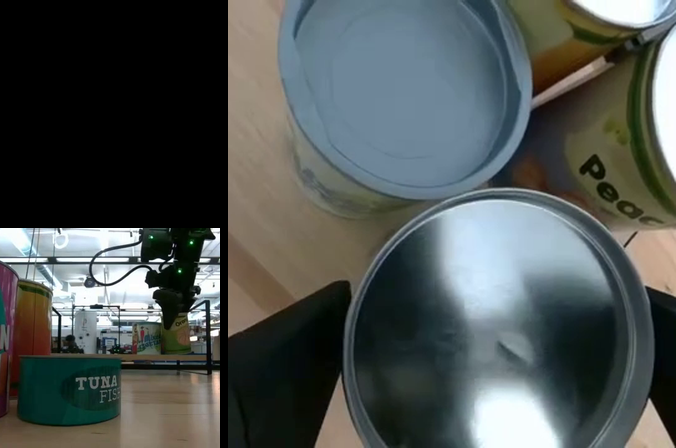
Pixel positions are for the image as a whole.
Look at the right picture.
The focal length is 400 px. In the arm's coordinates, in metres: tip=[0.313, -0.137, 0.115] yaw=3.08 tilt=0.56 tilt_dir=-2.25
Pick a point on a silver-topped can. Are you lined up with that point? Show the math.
Silver-topped can: pixel (492, 325)
Going straight down, the gripper lands at: (492, 294)
Gap right in the picture: about -0.011 m
Gap up in the picture: about -0.005 m
Picture right, in the arm's axes = (cos(yaw), sin(yaw)) = (cos(3.08), sin(3.08)) = (-0.998, 0.062)
Picture up, in the arm's axes = (-sin(yaw), cos(yaw)) = (-0.062, -0.998)
Move = gap right * picture right + gap up * picture up = -0.011 * (-0.998, 0.062) + (-0.005) * (-0.062, -0.998) = (0.011, 0.004) m
Goal = tip + move = (0.313, -0.137) + (0.011, 0.004) = (0.324, -0.133) m
Length of the move = sqrt(0.011^2 + 0.004^2) = 0.012 m
Lined up (within 0.02 m)? 0.012 < 0.02, so yes
